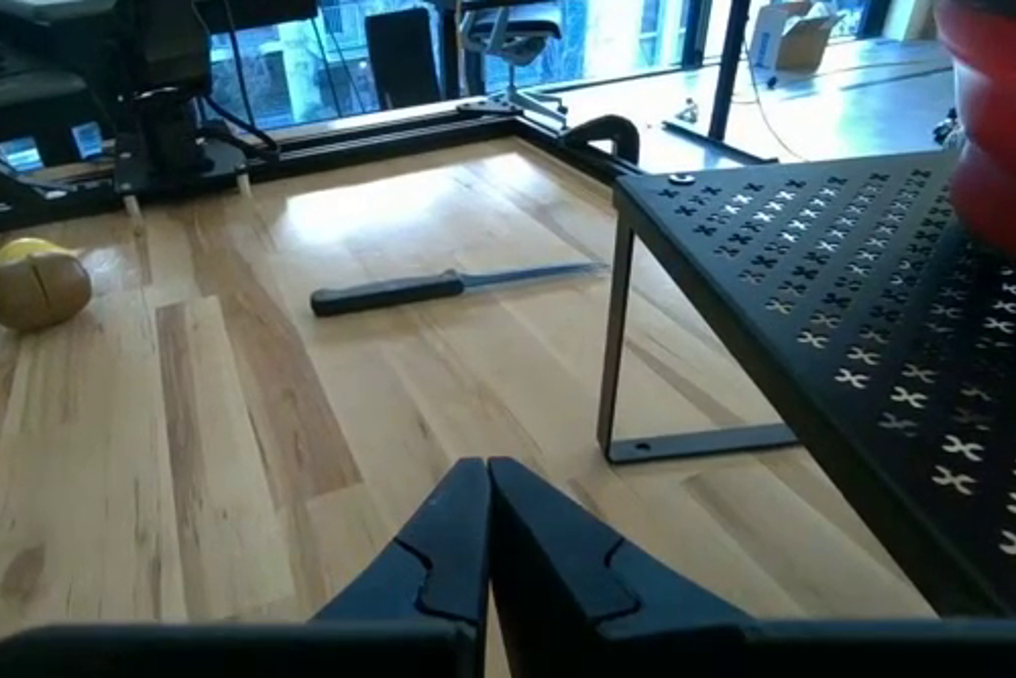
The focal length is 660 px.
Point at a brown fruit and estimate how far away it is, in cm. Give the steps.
Position in the image: (37, 288)
Edge pixels: (27, 258), (46, 326)
Apparent size = sqrt((46 - 27)^2 + (326 - 258)^2) = 71 px
Physical size: about 4.8 cm
Depth = focal length * physical size / apparent size = 660 * 4.8 / 71 = 44.6 cm
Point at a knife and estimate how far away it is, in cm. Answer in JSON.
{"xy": [334, 302], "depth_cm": 44.9}
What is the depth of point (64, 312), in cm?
45.4
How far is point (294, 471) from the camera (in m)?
0.330
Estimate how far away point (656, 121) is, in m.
3.407
